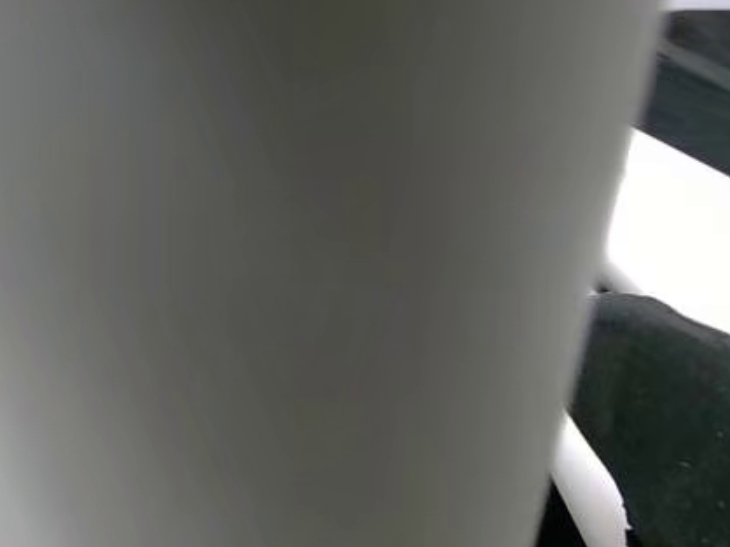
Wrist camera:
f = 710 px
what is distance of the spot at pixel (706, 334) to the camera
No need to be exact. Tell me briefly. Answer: 7 centimeters, roughly.
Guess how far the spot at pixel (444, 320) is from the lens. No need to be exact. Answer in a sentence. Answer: The depth is 6 centimeters.
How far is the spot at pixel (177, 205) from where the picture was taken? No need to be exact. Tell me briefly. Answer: About 5 centimeters from the camera.
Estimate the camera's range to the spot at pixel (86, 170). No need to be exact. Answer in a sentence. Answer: It's 5 centimeters away.
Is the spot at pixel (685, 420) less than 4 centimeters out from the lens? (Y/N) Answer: N.
